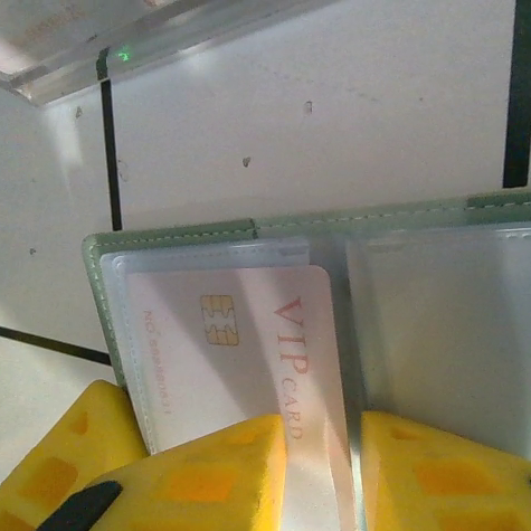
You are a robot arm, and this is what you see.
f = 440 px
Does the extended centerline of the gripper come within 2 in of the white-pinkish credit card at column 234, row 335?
yep
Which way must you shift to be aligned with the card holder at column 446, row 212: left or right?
right
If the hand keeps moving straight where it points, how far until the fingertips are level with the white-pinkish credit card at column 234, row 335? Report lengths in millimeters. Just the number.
11
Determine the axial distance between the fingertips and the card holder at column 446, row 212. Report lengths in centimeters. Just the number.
0.8
